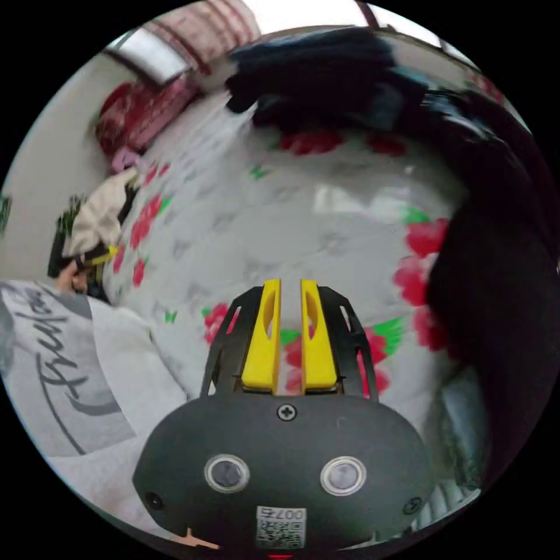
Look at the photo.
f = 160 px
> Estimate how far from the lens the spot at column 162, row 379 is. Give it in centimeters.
23.7 cm
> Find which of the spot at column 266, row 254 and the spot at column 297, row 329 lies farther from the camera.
the spot at column 266, row 254
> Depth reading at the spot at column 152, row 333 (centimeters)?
27.1 cm
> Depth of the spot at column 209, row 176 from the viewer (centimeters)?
31.7 cm
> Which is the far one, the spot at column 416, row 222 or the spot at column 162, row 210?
the spot at column 162, row 210
